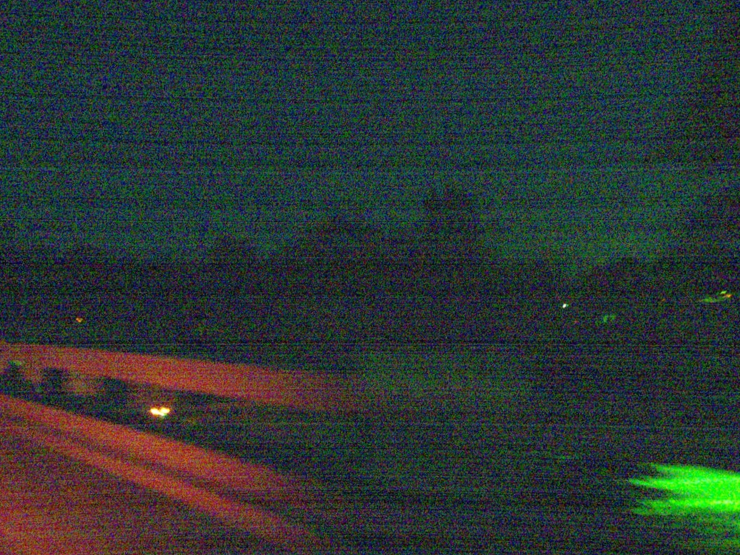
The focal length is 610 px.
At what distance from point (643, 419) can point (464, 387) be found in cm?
278

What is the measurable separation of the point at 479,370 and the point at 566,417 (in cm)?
131

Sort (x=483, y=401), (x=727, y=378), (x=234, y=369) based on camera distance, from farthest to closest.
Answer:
(x=234, y=369) → (x=727, y=378) → (x=483, y=401)

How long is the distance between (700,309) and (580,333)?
2721mm

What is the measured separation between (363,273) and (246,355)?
1914cm

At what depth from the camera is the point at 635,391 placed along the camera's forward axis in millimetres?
8470

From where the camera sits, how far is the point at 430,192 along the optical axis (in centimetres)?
6832

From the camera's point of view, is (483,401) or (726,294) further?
(726,294)

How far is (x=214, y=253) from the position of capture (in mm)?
70289

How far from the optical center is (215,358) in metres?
68.4

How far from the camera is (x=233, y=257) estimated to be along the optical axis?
2765 inches

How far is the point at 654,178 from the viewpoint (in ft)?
39.0

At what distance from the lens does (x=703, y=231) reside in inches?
450

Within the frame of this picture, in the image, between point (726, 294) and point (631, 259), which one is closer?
point (726, 294)

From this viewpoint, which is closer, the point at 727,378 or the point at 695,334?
the point at 695,334

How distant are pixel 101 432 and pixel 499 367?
46115mm

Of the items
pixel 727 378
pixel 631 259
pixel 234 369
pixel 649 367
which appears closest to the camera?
pixel 649 367

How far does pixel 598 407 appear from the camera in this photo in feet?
27.2

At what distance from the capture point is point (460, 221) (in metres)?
63.5

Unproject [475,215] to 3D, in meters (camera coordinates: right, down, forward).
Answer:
(11.45, -6.52, 66.62)

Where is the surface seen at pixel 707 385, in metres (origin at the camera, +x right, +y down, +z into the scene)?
(6.93, 2.18, 12.60)

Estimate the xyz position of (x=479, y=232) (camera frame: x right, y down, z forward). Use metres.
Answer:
(11.63, -4.63, 65.09)

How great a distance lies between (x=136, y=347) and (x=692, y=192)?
5608 cm
